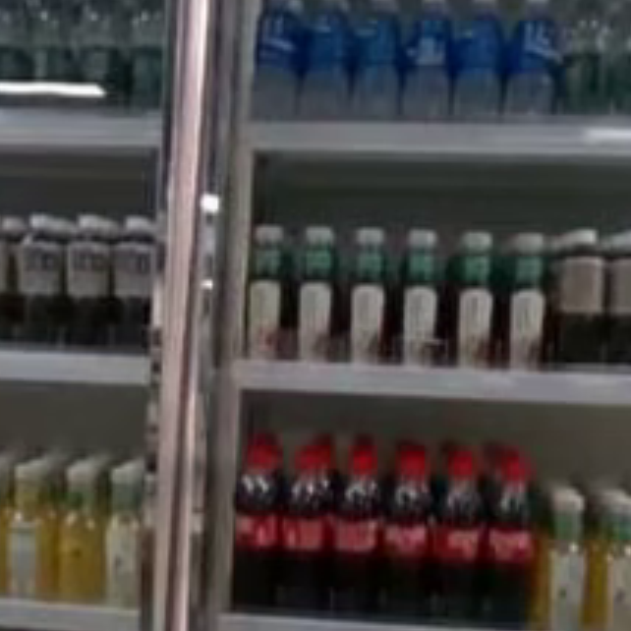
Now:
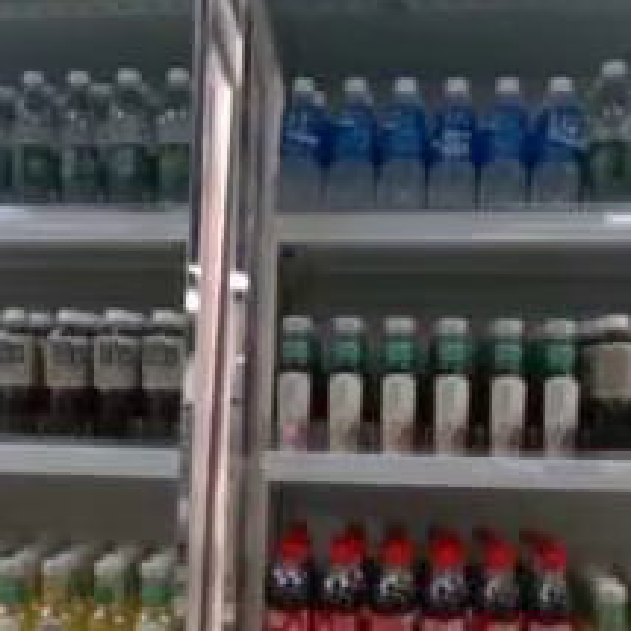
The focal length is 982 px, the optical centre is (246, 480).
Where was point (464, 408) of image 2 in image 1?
[432, 319]
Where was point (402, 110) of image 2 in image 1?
[378, 17]
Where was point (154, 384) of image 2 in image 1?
[126, 292]
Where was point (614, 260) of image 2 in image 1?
[585, 174]
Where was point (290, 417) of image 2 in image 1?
[261, 326]
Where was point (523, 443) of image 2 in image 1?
[489, 355]
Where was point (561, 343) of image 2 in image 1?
[529, 257]
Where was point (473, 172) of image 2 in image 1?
[447, 82]
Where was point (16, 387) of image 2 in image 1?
out of view
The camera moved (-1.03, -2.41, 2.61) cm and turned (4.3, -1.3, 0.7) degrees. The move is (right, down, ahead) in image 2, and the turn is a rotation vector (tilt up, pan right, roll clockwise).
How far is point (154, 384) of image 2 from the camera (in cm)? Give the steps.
Match in image 1: (126, 292)
Lens distortion: small
Corrected for the turn = (126, 292) rotated by (-4.3, 1.3, -0.7) degrees = (148, 369)
Shift in y = 369 - 384 = -15 px
Pixels from centre = 369 - 480 = -111 px
Depth = (focal length * move down - pixels from centre * move ahead) / shift = (982 * (-2.41) - (-111) * 2.61) / (-15) = (-2366.62 - (-289.71)) / (-15) = -2076.91 / (-15) = 138.5 cm
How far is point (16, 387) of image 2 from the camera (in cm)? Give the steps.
Match in image 1: out of view, so can't triangulate
Depth by eye ~ 141.9 cm
